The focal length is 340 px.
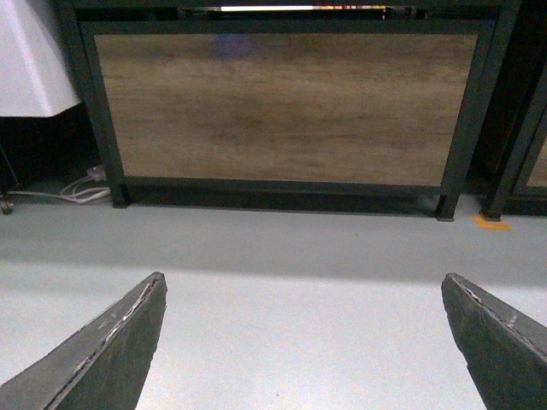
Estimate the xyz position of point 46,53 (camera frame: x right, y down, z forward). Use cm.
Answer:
(-58.8, -40.3, 87.1)

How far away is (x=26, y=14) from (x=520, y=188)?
1458 mm

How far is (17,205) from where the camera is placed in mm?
1180

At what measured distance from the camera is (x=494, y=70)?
0.855 metres

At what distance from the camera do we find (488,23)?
0.805 m

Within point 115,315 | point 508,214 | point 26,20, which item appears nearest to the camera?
point 115,315

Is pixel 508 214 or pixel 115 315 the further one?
pixel 508 214

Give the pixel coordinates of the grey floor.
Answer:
(282, 248)

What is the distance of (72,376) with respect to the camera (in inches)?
2.46

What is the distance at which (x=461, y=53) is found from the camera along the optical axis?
0.842 m

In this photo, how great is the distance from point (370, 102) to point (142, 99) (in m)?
0.642

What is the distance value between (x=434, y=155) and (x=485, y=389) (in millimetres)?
1011

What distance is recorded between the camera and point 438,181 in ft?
3.365

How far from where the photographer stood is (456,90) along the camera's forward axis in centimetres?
88.7

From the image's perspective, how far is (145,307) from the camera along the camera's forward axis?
86mm

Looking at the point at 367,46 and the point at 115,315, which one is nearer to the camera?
the point at 115,315

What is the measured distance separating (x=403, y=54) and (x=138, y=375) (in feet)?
3.128

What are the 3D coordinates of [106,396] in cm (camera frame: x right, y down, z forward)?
(-3.6, 4.0, 7.2)
